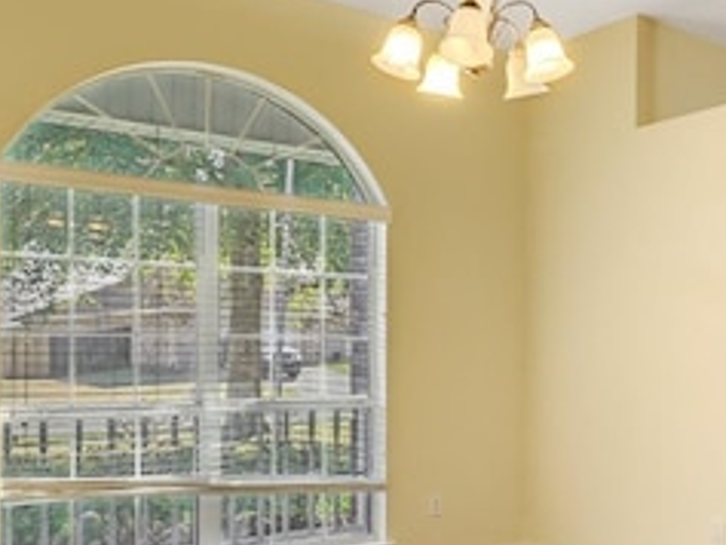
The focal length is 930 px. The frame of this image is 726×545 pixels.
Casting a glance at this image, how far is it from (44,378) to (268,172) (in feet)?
4.64

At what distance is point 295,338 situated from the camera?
4829 mm

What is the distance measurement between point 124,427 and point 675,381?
2.65 metres

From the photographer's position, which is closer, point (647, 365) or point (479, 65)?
point (479, 65)

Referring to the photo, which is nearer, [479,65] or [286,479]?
[479,65]

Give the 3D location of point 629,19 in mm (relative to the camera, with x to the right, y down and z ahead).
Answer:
(1448, -1357, 4916)

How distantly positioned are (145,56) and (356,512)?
8.20 feet

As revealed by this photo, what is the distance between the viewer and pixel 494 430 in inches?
210

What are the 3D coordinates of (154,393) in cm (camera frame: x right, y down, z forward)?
(-91, 57, 446)

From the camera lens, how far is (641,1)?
185 inches

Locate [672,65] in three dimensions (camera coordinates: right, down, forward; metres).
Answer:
(1.74, -1.16, 5.04)

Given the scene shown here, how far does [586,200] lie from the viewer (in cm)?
515

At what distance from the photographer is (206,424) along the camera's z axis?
4553mm

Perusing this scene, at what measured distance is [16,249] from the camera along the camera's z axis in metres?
4.24

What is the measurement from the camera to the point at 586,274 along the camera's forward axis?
16.8 ft

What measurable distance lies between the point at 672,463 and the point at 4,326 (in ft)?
10.3

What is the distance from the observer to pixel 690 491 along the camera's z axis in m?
4.38

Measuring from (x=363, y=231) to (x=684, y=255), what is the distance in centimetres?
171

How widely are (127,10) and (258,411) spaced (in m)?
1.92

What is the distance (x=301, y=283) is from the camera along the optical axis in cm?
486
